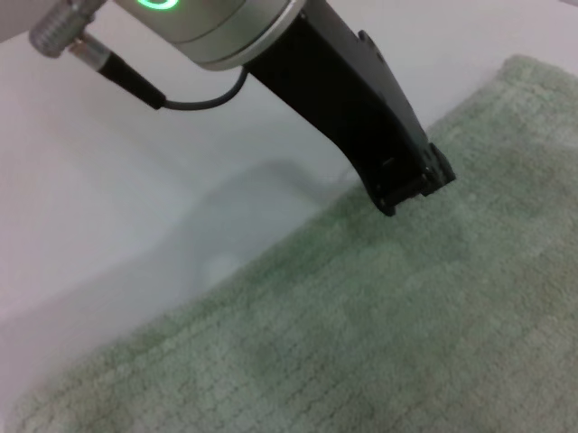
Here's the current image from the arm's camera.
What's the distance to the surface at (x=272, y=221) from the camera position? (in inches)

Roughly 11.7 in.

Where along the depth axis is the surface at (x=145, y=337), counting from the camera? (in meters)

About 0.250 m.

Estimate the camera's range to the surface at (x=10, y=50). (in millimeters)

The camera is 459 mm from the surface at (x=10, y=50).

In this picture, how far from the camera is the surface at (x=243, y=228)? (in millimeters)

Somewhere near 295 mm.

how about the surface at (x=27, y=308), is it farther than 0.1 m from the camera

Yes.

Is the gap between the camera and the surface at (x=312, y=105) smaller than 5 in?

No.

